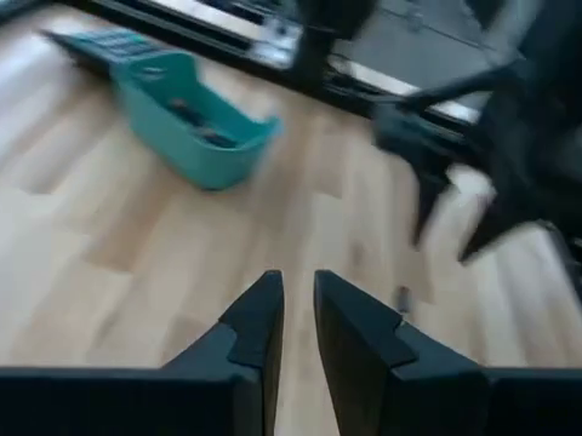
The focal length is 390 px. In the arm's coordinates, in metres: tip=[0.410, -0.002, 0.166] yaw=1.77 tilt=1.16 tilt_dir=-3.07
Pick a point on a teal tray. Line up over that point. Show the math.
Teal tray: pixel (194, 112)
Spot straight below the gripper: below the image
Gap right in the image ≈ -0.053 m
Gap up in the image ≈ 0.331 m
Image right, in the arm's axes = (cos(yaw), sin(yaw)) = (cos(1.77), sin(1.77)) = (-0.198, 0.980)
Image up, in the arm's axes = (-sin(yaw), cos(yaw)) = (-0.980, -0.198)
Move = gap right × image right + gap up × image up = -0.053 × (-0.198, 0.980) + 0.331 × (-0.980, -0.198) = (-0.314, -0.117) m
Target = tip + move = (0.410, -0.002) + (-0.314, -0.117) = (0.096, -0.119) m
Length of the move = √((-0.314)² + (-0.117)²) = 0.335 m
Already lined up (within 0.02 m)? 0.335 ≥ 0.02, so no
